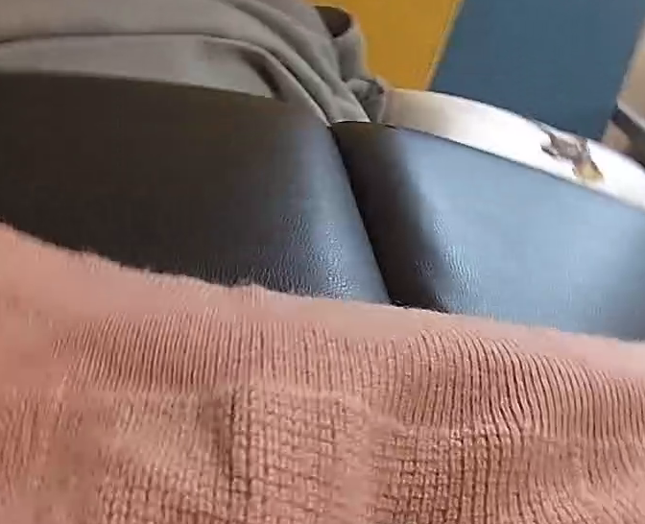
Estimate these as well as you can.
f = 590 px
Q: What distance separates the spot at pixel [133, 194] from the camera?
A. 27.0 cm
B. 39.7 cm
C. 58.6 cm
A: A
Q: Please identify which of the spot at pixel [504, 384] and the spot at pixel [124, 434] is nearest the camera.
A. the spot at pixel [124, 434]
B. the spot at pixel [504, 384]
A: A
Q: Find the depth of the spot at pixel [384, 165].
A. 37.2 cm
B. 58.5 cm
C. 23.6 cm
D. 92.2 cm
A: A
